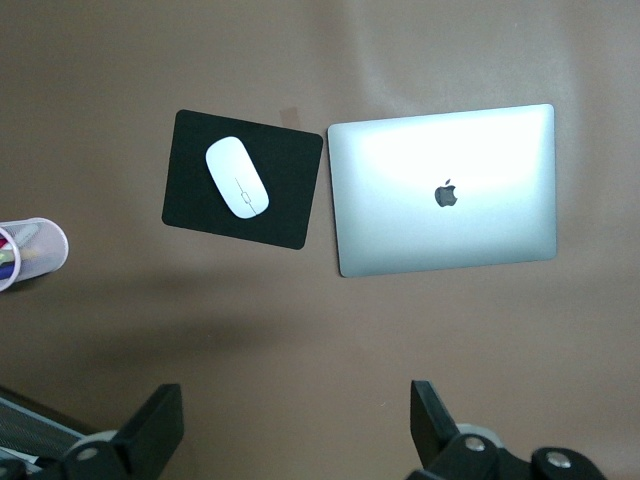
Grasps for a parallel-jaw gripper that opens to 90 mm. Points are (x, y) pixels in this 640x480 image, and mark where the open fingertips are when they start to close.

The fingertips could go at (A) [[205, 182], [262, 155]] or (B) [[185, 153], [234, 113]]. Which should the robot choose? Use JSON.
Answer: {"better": "A", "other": "misses"}

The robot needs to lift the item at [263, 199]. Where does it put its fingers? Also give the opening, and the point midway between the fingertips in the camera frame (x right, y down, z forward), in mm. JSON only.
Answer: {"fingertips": [[214, 190], [263, 165]], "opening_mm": 76, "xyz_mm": [-117, -91, 535]}

